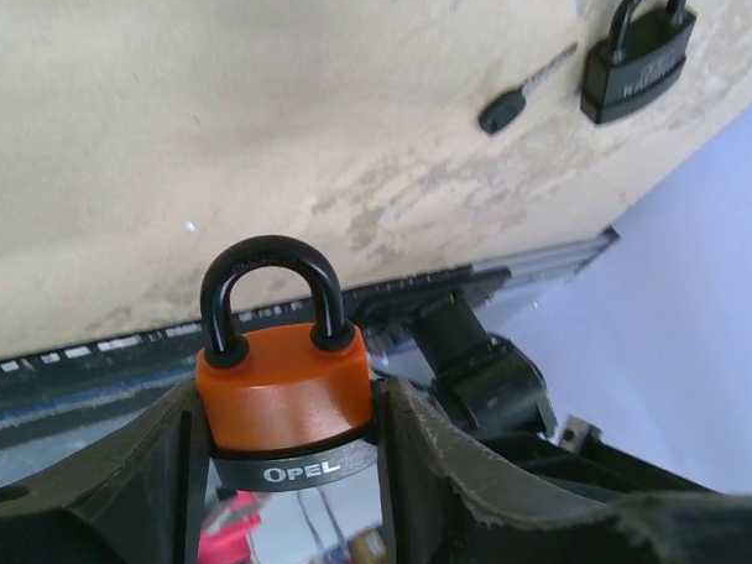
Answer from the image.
**will need to grip the padlock at (285, 374), how wide is it
Tell me briefly.**
About 41 millimeters, judging by the image.

**Compare the key at (506, 105) with the padlock at (285, 374): which one is closer to the camera? Tell me briefly.**
The padlock is closer.

**Measure the key at (506, 105) to the padlock at (285, 374), straight line. Tell me briefly.**
Roughly 238 millimeters in a straight line.

